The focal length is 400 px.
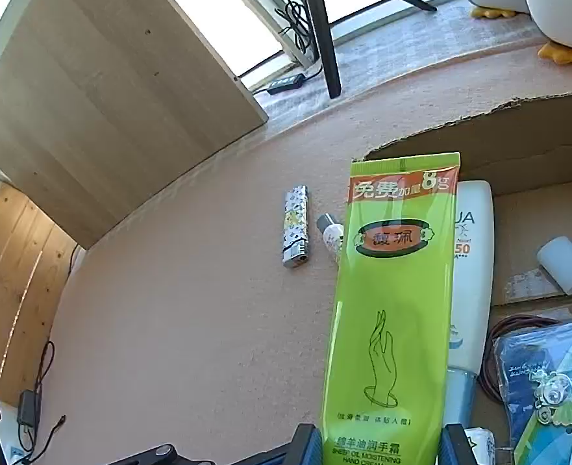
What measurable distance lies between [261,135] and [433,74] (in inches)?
9.15

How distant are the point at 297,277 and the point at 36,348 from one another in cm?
73.5

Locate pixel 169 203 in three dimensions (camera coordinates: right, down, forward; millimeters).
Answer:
(-181, -51, 604)

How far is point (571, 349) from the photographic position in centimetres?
14.7

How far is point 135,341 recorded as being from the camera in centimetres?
45.5

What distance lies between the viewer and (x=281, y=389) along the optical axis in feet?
0.870

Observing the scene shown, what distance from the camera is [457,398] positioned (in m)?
0.160

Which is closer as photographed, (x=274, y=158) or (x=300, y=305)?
(x=300, y=305)

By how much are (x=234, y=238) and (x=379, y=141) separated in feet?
0.563

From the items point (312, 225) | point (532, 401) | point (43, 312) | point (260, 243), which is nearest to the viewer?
point (532, 401)

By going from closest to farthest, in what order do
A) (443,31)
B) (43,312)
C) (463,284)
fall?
1. (463,284)
2. (443,31)
3. (43,312)

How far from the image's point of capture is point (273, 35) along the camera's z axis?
531 mm

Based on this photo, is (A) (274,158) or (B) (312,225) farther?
(A) (274,158)

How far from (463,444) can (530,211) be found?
0.568 ft

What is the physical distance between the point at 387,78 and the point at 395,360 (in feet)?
1.225

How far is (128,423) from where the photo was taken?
38.1cm

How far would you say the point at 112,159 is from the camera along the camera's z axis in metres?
0.637

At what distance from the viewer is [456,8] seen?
429 millimetres

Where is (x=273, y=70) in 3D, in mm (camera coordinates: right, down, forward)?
(-32, -260, 609)

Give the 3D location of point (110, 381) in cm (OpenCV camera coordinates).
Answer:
(-23.5, 17.2, 45.7)

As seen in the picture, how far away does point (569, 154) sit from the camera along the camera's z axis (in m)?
0.192

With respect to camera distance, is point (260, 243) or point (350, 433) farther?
point (260, 243)

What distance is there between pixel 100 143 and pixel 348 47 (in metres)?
0.410
